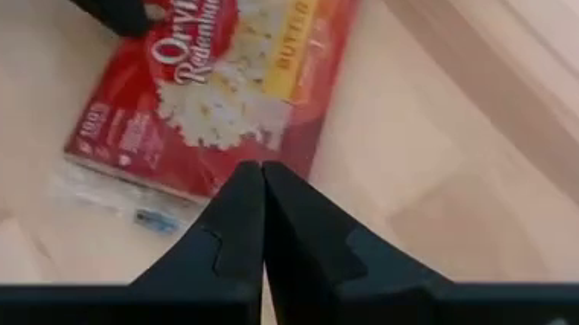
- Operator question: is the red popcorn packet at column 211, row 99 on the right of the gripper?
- No.
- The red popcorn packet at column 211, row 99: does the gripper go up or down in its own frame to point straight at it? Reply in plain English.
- You'd move down.
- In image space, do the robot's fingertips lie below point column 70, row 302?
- No.
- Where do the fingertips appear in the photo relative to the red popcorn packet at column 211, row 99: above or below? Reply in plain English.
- In the photo, the fingertips are below the red popcorn packet at column 211, row 99.
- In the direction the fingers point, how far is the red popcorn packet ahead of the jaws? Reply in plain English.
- Looks like 11.9 cm.
